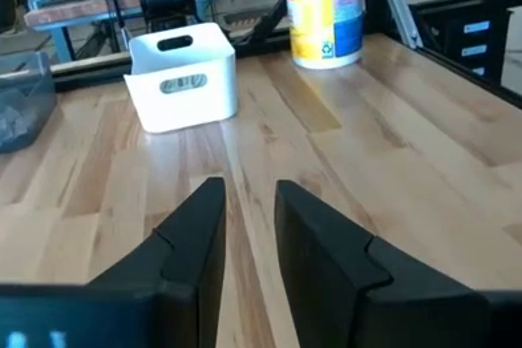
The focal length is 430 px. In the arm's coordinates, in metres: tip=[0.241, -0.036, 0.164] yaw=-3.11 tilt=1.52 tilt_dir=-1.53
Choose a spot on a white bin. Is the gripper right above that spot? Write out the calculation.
White bin: at (181, 81)
Spot straight below the gripper: below the image
Error right in the image ≈ -0.068 m
Error up in the image ≈ 0.401 m
Image right, in the arm's axes = (cos(yaw), sin(yaw)) = (cos(-3.11), sin(-3.11)) = (-1.000, -0.032)
Image up, in the arm's axes = (-sin(yaw), cos(yaw)) = (0.032, -1.000)
Move = error right * image right + error up * image up = -0.068 * (-1.000, -0.032) + 0.401 * (0.032, -1.000) = (0.081, -0.399) m
Goal = tip + move = (0.241, -0.036) + (0.081, -0.399) = (0.322, -0.435) m
Distance to move = sqrt(0.081^2 + (-0.399)^2) = 0.407 m
Lined up (within 0.02 m)? 0.407 >= 0.02, so no
